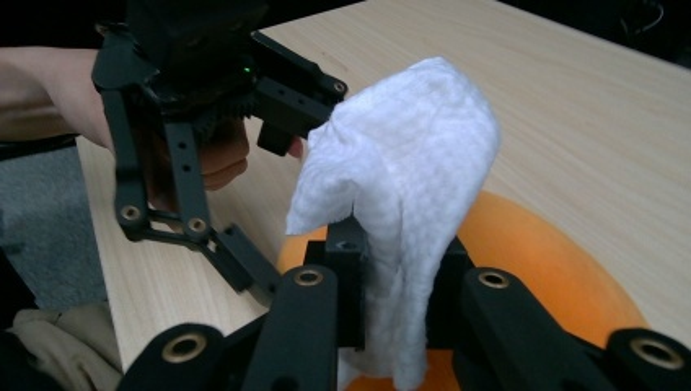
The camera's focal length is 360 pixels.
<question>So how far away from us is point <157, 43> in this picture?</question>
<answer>approx. 119 millimetres</answer>
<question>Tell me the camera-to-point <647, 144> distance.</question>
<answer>approx. 312 millimetres</answer>
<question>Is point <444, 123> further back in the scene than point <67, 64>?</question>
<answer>nope</answer>
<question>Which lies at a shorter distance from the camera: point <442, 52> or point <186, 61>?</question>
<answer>point <186, 61></answer>
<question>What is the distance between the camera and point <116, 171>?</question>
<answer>approx. 125 millimetres</answer>
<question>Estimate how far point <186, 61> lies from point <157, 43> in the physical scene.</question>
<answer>approx. 13 millimetres</answer>
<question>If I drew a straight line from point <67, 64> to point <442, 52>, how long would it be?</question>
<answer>approx. 382 millimetres</answer>
